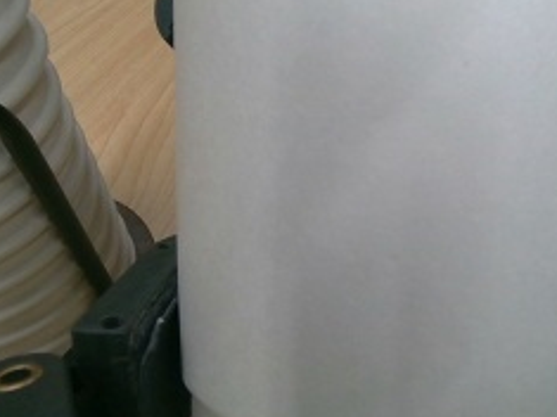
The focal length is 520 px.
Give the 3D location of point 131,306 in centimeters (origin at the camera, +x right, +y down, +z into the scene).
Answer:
(-2.1, 1.4, 7.5)

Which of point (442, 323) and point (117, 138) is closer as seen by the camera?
point (442, 323)

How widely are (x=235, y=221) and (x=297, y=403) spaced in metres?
0.023

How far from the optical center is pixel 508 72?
1.84 inches

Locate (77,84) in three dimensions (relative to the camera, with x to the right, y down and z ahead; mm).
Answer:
(-120, -75, 329)

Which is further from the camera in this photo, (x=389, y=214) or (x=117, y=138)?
(x=117, y=138)

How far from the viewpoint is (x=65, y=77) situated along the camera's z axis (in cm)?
33.4

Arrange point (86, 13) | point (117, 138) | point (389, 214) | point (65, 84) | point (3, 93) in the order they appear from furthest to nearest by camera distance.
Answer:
point (86, 13), point (65, 84), point (117, 138), point (3, 93), point (389, 214)

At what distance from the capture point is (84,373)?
0.070 m

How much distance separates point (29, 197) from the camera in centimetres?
15.0

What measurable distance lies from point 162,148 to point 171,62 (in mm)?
81

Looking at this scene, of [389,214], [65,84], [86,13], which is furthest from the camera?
[86,13]

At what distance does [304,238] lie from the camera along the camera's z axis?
5.6 cm

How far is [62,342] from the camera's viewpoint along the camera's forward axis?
0.188m

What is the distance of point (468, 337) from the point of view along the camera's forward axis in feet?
0.173

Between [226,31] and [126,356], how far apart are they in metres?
0.042

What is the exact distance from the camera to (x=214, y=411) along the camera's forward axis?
0.223ft

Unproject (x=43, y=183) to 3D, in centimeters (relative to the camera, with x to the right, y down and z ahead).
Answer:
(-6.1, -0.6, 14.2)

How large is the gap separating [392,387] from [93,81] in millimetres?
318

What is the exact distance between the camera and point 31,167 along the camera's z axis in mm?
137

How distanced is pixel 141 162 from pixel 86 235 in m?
0.125

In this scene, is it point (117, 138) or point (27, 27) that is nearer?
point (27, 27)
